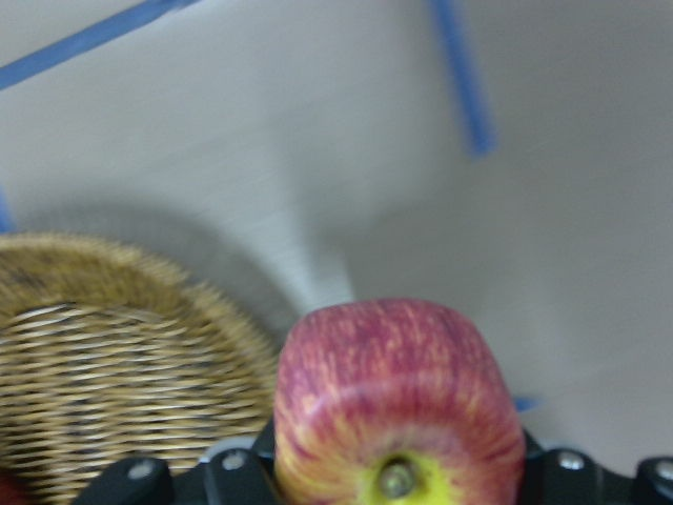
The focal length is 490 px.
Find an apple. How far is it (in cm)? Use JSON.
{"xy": [395, 412], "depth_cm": 10.1}
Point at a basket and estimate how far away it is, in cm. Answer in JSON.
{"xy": [127, 360], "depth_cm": 24.1}
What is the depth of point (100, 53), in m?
0.234
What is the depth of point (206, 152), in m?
0.235
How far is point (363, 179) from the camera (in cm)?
23.3
